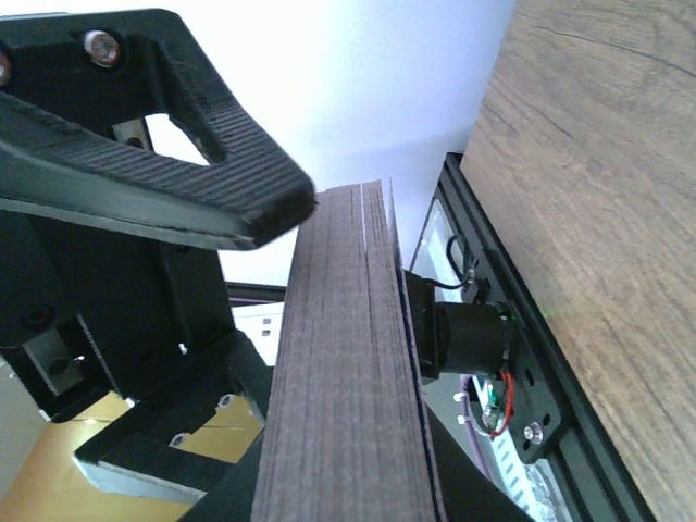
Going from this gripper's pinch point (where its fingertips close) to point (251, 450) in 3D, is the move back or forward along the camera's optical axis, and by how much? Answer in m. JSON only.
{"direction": "back", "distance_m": 0.025}

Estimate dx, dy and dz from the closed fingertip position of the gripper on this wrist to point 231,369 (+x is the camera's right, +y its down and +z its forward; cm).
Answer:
(-4.3, 0.5, 5.9)

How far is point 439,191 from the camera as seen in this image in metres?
0.61

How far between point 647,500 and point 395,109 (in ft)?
1.57

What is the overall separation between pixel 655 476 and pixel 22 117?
0.30m

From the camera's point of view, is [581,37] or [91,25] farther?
[581,37]

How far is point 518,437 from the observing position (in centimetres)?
33.9

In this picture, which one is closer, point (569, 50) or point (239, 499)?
point (239, 499)

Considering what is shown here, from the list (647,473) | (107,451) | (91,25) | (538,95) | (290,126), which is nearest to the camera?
(91,25)

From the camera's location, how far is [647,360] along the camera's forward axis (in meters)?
0.24

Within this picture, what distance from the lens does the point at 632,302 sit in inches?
9.82

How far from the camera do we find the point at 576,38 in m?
0.32

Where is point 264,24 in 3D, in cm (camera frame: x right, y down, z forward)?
(-9.4, -27.5, 49.0)

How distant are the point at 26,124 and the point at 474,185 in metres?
0.47

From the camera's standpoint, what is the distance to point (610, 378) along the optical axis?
261mm

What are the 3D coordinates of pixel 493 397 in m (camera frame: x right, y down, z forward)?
(0.132, 0.123, 0.379)

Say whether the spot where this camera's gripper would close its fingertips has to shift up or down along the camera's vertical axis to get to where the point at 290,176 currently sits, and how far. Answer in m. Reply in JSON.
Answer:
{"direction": "up", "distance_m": 0.049}

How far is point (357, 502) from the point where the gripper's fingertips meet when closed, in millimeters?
54

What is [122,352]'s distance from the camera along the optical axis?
134 mm

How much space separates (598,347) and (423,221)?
0.42 m

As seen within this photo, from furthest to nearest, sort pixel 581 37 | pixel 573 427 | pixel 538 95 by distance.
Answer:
pixel 538 95, pixel 581 37, pixel 573 427

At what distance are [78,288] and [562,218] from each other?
320 millimetres

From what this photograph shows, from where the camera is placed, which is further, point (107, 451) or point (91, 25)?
point (107, 451)

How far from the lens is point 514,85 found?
0.42 metres

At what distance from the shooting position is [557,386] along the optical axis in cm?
30.5

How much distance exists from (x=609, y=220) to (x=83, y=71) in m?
0.29

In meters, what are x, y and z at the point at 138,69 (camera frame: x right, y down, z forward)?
(-0.049, -0.046, 0.100)
